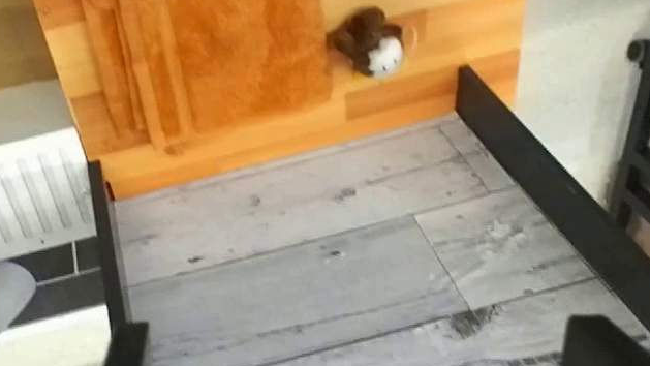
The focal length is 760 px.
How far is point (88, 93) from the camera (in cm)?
61.6
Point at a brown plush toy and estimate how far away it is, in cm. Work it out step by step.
Position in the image: (366, 37)
Edges: (347, 18), (397, 68)
Apparent span = sqrt((397 - 347)**2 + (68 - 18)**2) = 71 px
Real span ~ 5.9 cm
Distance = focal length * real span / apparent span = 760 * 5.9 / 71 = 63.2 cm
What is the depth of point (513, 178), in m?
0.605
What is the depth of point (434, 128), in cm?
68.3
